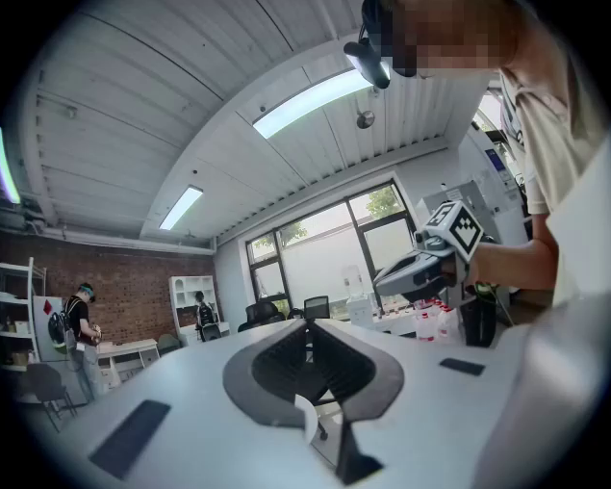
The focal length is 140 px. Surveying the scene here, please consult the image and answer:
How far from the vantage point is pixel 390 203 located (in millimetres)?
2332

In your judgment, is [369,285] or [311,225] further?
[311,225]

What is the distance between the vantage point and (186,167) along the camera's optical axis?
1.375m

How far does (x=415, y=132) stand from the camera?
1593 mm

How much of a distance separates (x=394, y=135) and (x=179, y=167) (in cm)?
283.9

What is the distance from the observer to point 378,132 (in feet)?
5.255

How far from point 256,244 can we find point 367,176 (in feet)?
9.257

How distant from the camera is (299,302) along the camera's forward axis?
284.3cm

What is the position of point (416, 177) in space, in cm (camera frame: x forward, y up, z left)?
(188.1, 108.0, -177.7)

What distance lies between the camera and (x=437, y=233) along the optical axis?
0.175 meters

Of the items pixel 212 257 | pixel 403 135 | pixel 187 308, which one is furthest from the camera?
pixel 212 257

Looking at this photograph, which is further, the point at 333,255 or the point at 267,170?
the point at 333,255

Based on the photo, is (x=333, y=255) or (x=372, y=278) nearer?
(x=372, y=278)

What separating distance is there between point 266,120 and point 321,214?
6.729 feet

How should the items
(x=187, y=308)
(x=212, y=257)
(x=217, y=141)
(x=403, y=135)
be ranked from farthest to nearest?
1. (x=212, y=257)
2. (x=187, y=308)
3. (x=403, y=135)
4. (x=217, y=141)

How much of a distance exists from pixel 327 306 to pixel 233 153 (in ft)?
8.145

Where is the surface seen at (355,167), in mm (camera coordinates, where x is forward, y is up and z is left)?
(2215, 1313, -845)

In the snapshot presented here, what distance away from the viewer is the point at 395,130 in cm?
157.3

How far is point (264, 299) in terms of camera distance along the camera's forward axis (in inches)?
125.28

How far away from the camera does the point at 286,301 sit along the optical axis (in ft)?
9.734

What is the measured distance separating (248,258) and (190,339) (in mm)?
2152

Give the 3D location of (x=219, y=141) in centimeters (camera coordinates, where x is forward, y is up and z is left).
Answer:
(126.0, 112.7, 93.7)

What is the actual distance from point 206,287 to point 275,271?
1.761 metres
